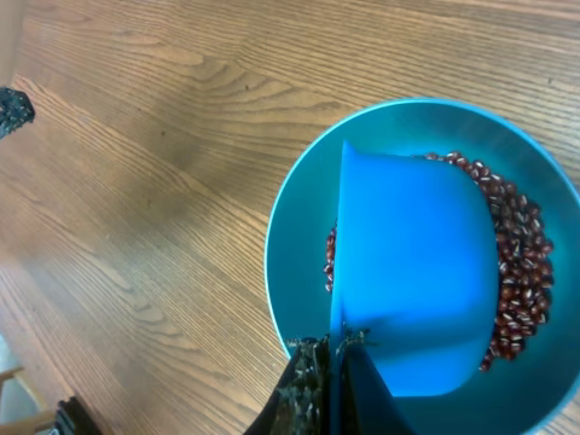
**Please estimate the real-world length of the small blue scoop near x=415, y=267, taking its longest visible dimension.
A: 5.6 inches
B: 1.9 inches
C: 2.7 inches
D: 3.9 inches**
C

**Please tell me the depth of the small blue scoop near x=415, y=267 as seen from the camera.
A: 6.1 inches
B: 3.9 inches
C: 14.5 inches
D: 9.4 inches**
B

